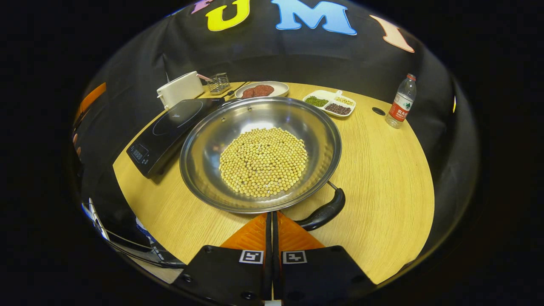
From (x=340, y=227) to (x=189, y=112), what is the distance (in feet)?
1.652

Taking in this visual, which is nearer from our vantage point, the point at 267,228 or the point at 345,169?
the point at 267,228

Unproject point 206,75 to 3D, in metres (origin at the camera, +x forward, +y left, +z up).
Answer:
(0.673, 0.441, 0.607)

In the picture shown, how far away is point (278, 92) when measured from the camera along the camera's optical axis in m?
0.484

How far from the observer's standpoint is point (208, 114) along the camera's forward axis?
1.147ft

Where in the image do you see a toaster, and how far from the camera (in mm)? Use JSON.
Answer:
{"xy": [180, 88], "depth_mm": 453}

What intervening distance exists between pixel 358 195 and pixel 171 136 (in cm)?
44.4

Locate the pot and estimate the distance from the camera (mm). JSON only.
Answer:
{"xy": [204, 148], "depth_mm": 240}

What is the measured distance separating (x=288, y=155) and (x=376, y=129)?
0.291 m

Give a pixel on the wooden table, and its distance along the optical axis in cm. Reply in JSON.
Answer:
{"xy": [382, 170], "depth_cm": 21.9}

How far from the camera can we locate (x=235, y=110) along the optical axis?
0.279 metres

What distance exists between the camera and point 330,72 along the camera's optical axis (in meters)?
0.470

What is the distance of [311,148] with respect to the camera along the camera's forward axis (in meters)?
0.237

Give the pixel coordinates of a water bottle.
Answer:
[399, 107]

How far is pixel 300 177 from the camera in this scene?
0.704ft

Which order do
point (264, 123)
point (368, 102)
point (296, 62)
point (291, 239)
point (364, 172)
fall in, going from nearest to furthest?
point (291, 239) < point (364, 172) < point (264, 123) < point (368, 102) < point (296, 62)

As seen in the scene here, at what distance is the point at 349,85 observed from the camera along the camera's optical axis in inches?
18.80

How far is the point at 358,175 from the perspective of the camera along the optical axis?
0.221m

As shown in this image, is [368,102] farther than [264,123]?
Yes

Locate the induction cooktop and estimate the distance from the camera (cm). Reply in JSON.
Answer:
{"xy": [170, 127], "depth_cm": 30.8}

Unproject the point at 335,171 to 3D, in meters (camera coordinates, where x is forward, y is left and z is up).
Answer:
(0.235, -0.116, -0.033)

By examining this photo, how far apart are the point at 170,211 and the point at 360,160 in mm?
411
